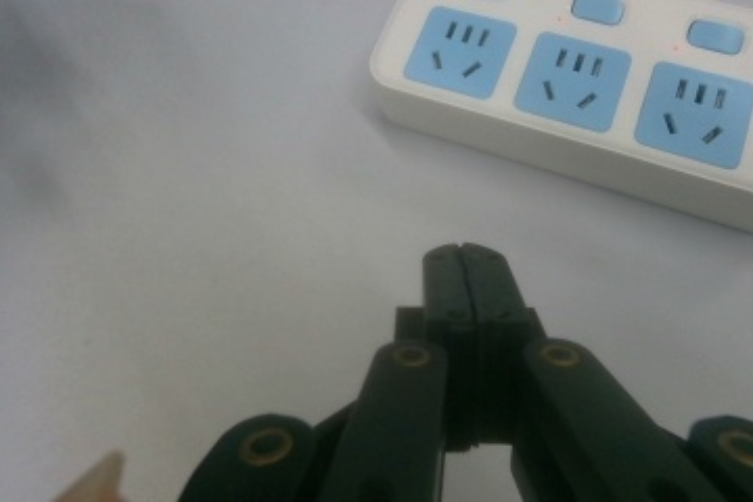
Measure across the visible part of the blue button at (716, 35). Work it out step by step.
Physical size ~ 1.9 cm
Opposite edges: (689, 30), (744, 42)
Apparent size = sqrt((744 - 689)**2 + (42 - 30)**2) = 56 px
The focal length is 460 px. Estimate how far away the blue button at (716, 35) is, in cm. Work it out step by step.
Depth = focal length * physical size / apparent size = 460 * 1.9 / 56 = 15.6 cm
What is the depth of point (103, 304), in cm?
18.7
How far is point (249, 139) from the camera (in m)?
0.200
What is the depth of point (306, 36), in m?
0.211
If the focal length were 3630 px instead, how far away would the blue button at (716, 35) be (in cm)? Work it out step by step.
Depth = focal length * physical size / apparent size = 3630 * 1.9 / 56 = 123.2 cm
